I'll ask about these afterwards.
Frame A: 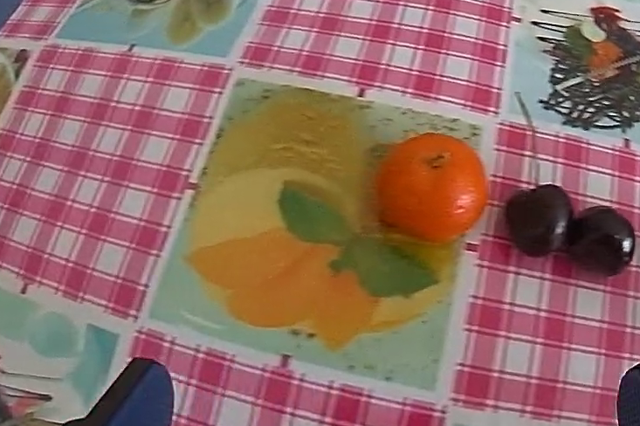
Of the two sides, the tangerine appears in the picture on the right.
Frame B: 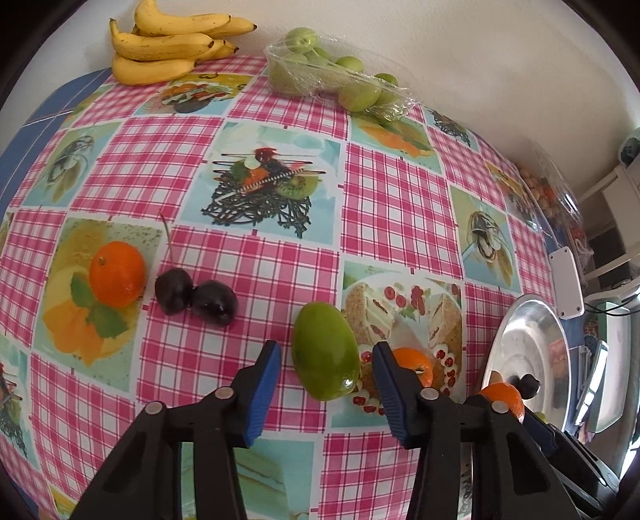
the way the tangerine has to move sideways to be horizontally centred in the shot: left.
